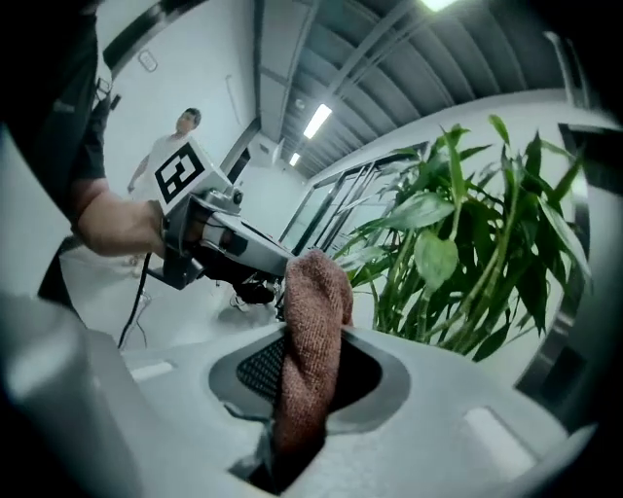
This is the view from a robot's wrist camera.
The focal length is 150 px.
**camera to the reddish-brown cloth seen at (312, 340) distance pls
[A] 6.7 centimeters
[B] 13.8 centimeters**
A

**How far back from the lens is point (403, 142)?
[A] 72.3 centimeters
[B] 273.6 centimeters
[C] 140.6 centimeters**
C

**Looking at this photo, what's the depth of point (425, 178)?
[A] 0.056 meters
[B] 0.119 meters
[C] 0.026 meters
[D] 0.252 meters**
D

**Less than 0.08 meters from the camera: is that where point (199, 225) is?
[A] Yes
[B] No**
B

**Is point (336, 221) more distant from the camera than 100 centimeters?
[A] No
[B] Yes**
B

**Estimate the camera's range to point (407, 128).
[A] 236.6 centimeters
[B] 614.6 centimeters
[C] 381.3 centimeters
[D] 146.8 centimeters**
D

